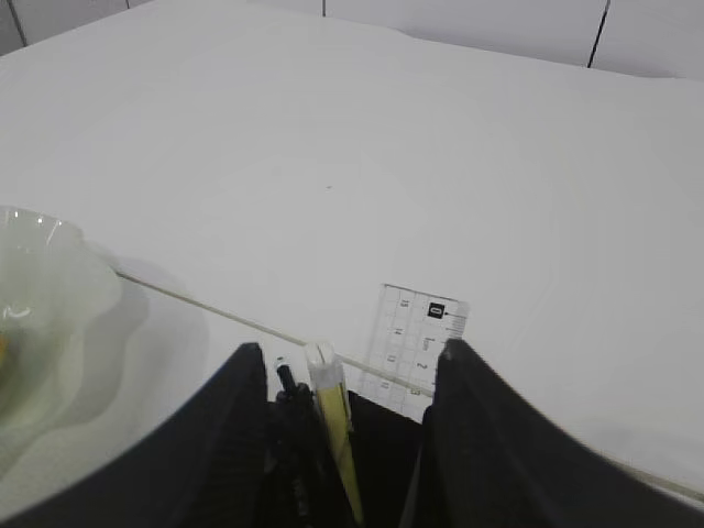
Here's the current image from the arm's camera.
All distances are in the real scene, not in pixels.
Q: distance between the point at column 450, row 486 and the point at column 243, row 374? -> About 4.6 centimeters.
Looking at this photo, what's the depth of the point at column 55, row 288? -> About 34.1 centimeters.
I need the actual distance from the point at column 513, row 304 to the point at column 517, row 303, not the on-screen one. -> About 0.4 centimeters.
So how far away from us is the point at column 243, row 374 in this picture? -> About 9.8 centimeters.
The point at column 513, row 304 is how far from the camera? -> About 37.5 centimeters.
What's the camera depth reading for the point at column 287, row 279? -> About 39.1 centimeters.
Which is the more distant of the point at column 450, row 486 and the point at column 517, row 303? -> The point at column 517, row 303.
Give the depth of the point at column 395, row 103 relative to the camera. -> About 62.3 centimeters.
